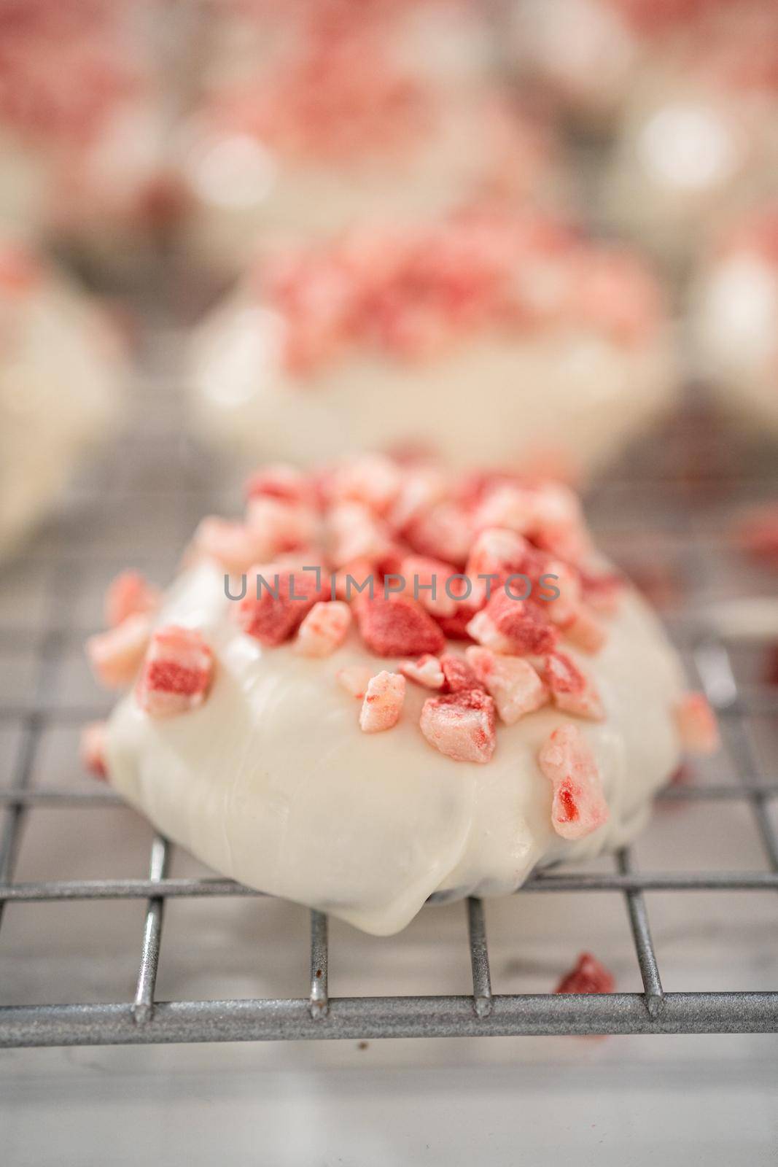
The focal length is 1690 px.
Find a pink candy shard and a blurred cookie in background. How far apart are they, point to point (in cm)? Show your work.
Pink candy shard: pixel (573, 783), depth ~ 12.2 cm
Blurred cookie in background: pixel (441, 346), depth ~ 18.0 cm
Difference in the image plane ~ 4.0 cm
Depth difference = 18.0 - 12.2 = 5.8 cm
Distance = sqrt(difference in the image plane**2 + depth difference**2) = sqrt(4.0**2 + 5.8**2) = 7.0 cm
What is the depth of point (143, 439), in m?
0.193
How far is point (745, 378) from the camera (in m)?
0.187
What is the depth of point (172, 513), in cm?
18.3
